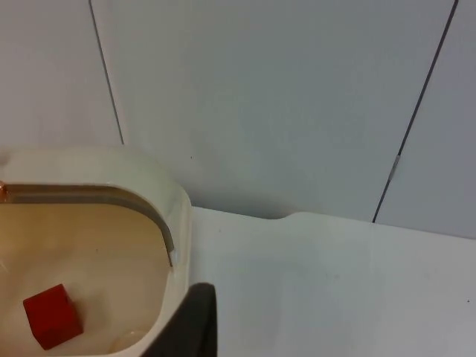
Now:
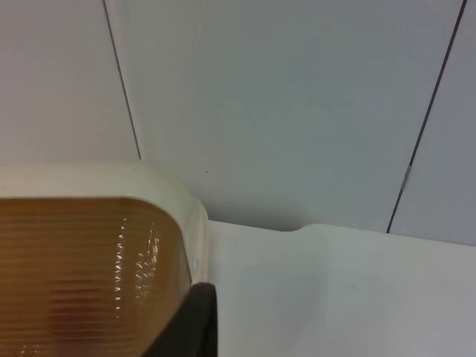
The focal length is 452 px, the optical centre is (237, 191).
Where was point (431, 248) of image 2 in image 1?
[416, 238]
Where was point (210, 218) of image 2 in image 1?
[193, 204]
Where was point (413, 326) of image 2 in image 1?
[395, 317]
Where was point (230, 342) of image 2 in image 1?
hidden
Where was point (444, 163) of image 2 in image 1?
[433, 153]
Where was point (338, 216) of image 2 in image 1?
[324, 204]
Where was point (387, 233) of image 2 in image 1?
[374, 222]
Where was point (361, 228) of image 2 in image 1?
[347, 217]
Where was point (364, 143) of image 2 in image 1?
[353, 132]
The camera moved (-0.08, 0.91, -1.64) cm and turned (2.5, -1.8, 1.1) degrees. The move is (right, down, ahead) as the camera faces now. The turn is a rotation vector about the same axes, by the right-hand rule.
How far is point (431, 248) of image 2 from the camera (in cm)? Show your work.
Same point in image 1: (416, 238)
Lens distortion: small
Without the rotation = (416, 238) rotated by (-2.5, 1.8, -1.1) degrees = (435, 255)
Disparity in y = 255 - 248 = 7 px, too small to triangulate
Estimated depth ~ 71.4 cm
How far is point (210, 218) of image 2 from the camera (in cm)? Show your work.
Same point in image 1: (193, 204)
Lens distortion: small
Without the rotation = (193, 204) rotated by (-2.5, 1.8, -1.1) degrees = (208, 224)
Disparity in y = 224 - 218 = 6 px, too small to triangulate
Estimated depth ~ 80.2 cm
